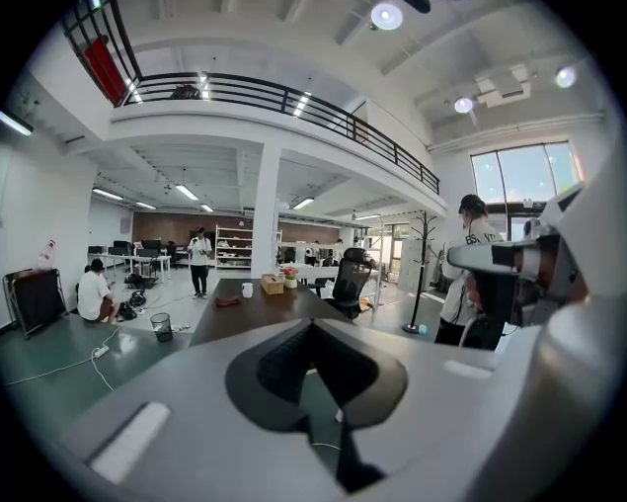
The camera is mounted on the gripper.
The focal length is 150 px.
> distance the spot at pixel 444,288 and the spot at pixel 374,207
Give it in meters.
3.3 m
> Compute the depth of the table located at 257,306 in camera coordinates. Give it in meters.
0.8 m
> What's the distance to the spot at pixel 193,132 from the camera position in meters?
1.1 m
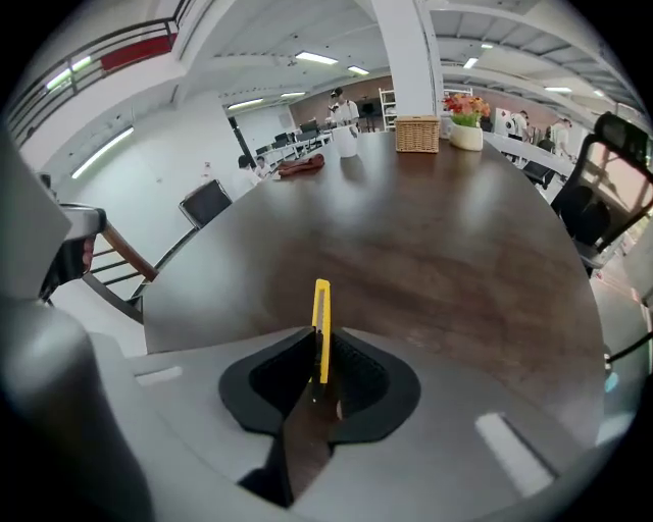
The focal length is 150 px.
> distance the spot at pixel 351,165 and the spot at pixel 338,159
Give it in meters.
0.1 m
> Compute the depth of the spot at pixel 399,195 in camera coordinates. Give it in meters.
0.2 m
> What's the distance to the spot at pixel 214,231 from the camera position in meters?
0.3 m
